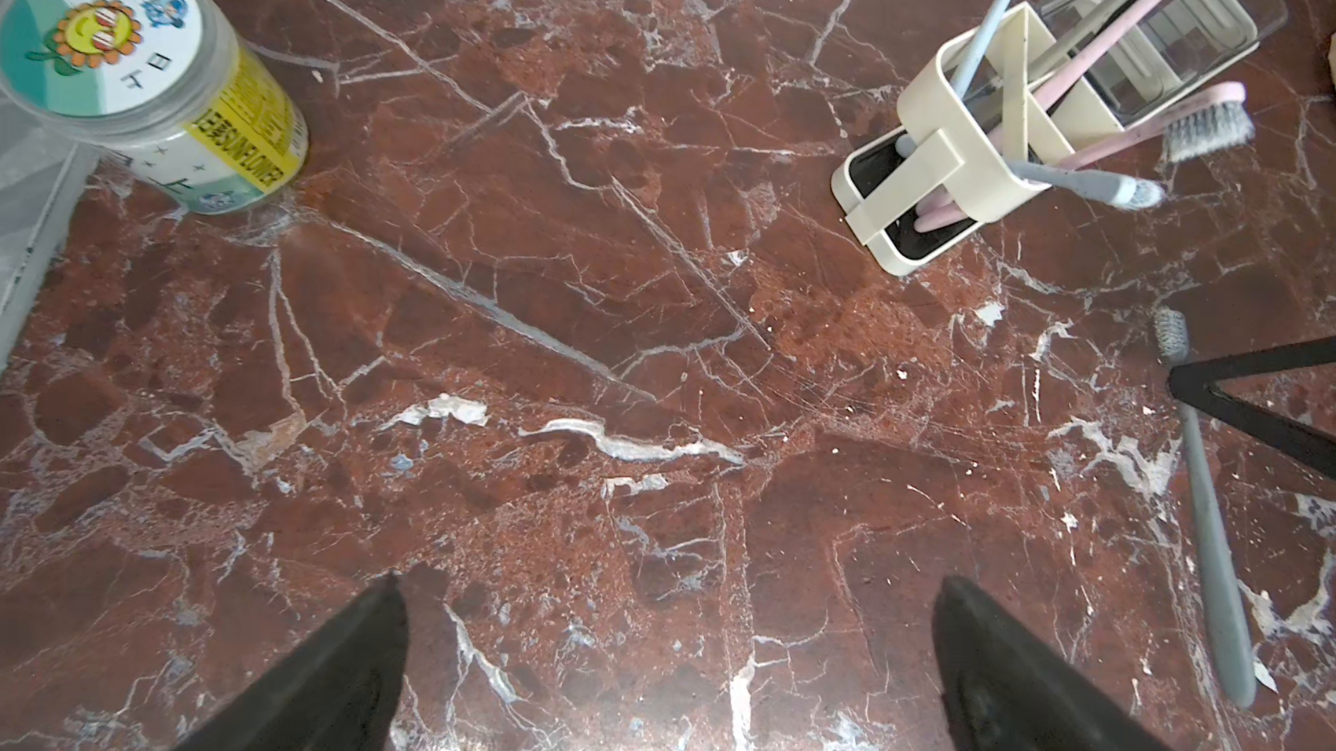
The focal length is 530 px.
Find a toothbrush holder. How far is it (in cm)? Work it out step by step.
Pixel: (956, 164)
Endpoints: (912, 82), (1011, 210)
Size in the image = √((1011 − 912)² + (210 − 82)²) = 162 px
Physical size ≈ 7.5 cm
Distance from the camera = focal length × physical size ÷ size in the image = 530 × 7.5 ÷ 162 = 24.5 cm
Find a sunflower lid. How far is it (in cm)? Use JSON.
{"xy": [102, 27], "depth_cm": 22.6}
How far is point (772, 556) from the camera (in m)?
0.292
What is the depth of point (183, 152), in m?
0.248
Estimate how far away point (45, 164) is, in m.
0.291
